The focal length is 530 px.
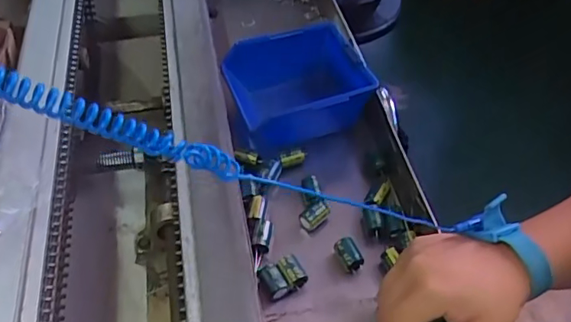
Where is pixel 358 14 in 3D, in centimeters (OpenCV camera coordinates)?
(13.0, -26.3, 95.5)

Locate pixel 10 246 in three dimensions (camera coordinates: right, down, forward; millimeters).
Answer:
(-203, 63, 393)

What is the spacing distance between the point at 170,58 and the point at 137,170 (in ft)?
0.411

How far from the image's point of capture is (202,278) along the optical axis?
387mm

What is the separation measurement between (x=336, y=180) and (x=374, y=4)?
58.6cm

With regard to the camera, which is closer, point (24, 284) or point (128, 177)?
point (24, 284)

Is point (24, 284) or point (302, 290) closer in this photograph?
point (24, 284)

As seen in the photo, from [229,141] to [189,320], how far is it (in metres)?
0.182

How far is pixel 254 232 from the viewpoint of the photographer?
0.456 m

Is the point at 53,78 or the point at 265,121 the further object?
the point at 53,78

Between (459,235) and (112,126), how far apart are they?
28.4 cm

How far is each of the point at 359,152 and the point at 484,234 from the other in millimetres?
189

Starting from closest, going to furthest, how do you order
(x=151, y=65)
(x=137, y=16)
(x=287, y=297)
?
(x=287, y=297), (x=151, y=65), (x=137, y=16)

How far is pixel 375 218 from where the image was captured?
468 millimetres

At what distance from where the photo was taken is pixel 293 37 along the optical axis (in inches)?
22.12

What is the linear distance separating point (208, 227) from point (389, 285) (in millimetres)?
145

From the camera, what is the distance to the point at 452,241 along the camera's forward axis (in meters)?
0.386

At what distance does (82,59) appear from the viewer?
2.114ft

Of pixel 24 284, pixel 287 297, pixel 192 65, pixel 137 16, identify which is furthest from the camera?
pixel 137 16

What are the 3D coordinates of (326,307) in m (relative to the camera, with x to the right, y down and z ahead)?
(0.033, 0.120, 0.437)

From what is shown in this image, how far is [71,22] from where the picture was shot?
586mm

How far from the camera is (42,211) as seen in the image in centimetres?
42.2

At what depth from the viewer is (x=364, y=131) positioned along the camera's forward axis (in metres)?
0.551
